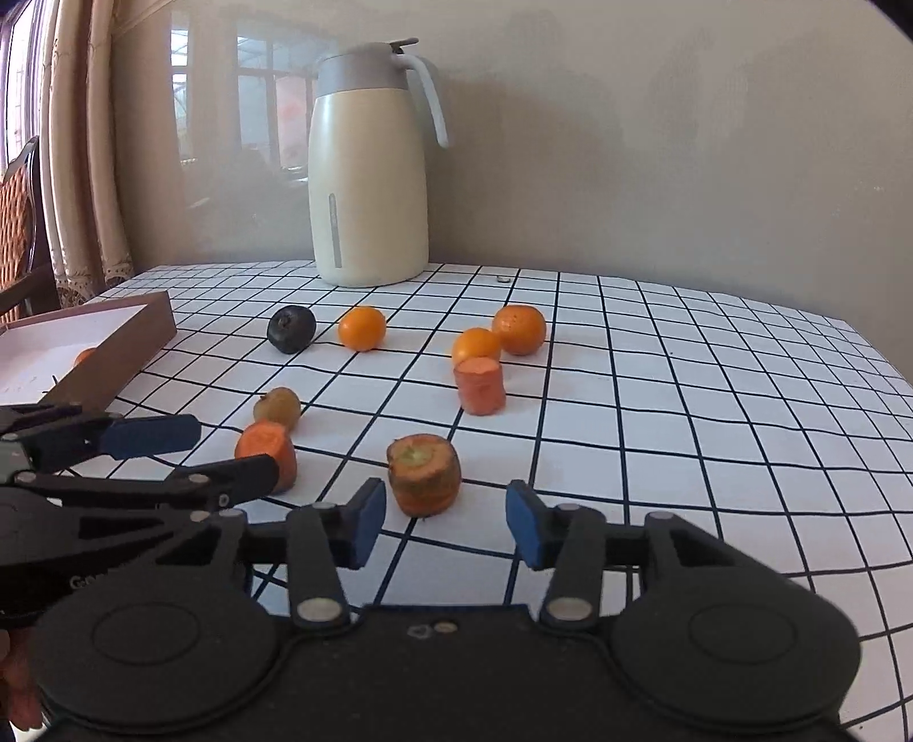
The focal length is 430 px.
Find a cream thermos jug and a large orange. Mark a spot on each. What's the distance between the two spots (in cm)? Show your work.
Cream thermos jug: at (366, 158), depth ≈ 37.4 cm
Large orange: at (473, 343), depth ≈ 27.2 cm
Difference across the image ≈ 22.2 cm
Depth difference = 37.4 − 27.2 = 10.2 cm
Straight-line distance = √(difference across the image² + depth difference²) = √(22.2² + 10.2²) = 24.4 cm
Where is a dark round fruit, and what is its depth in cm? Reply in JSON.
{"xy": [293, 326], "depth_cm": 31.6}
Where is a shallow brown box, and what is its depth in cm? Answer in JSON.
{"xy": [125, 331], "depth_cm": 28.0}
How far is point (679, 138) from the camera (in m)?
0.378
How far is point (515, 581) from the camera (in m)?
0.152
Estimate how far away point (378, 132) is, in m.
0.365
